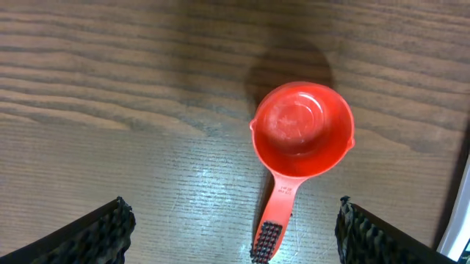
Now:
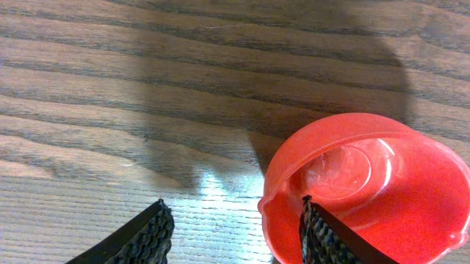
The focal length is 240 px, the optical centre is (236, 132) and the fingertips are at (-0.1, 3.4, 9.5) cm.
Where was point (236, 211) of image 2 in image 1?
[238, 152]
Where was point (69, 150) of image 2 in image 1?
[142, 112]
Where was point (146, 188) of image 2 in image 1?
[185, 137]
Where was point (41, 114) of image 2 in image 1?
[129, 90]
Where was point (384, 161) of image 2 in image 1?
[319, 112]
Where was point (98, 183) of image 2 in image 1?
[156, 134]
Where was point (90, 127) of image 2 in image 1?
[156, 98]
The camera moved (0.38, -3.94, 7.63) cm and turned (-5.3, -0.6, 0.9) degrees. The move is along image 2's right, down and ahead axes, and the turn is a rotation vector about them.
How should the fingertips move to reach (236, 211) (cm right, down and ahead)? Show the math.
In image 1: (238, 152)
Lens distortion: small
Without the rotation = (238, 152) rotated by (5.3, 0.6, -0.9) degrees = (241, 130)
Parallax in y = 130 - 211 = -81 px
Pixels from centre = 130 - 132 = -2 px
Depth = (focal length * move down - pixels from centre * move ahead) / parallax = (240 * (-3.94) - (-2) * 7.63) / (-81) = (-945.6 - (-15.26)) / (-81) = -930.34 / (-81) = 11.5 cm
Right of the camera = (x - centre x) * depth / focal length = (236 - 236) * 11.5 / 240 = 0.0 cm
Down from the camera = (y - centre y) * depth / focal length = (211 - 132) * 11.5 / 240 = 3.8 cm
Offset = (right, down, depth) - fingertips = (0.0, 3.8, 11.5) - (-0.1, 3.4, 9.5) = (0.1, 0.4, 2.0) cm
Between the fingers? no
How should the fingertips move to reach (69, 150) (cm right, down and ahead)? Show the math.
In image 1: (142, 112)
Lens distortion: small
Without the rotation = (142, 112) rotated by (5.3, 0.6, -0.9) degrees = (143, 91)
Parallax in x = 143 - 69 = 74 px
Pixels from centre = 143 - 236 = -93 px
Depth = (focal length * move right - pixels from centre * move ahead) / parallax = (240 * 0.38 - (-93) * 7.63) / 74 = (91.2 - (-709.59)) / 74 = 800.79 / 74 = 10.8 cm
Right of the camera = (x - centre x) * depth / focal length = (69 - 236) * 10.8 / 240 = -7.5 cm
Down from the camera = (y - centre y) * depth / focal length = (150 - 132) * 10.8 / 240 = 0.8 cm
Offset = (right, down, depth) - fingertips = (-7.5, 0.8, 10.8) - (-0.1, 3.4, 9.5) = (-7.4, -2.6, 1.3) cm
Between the fingers? no
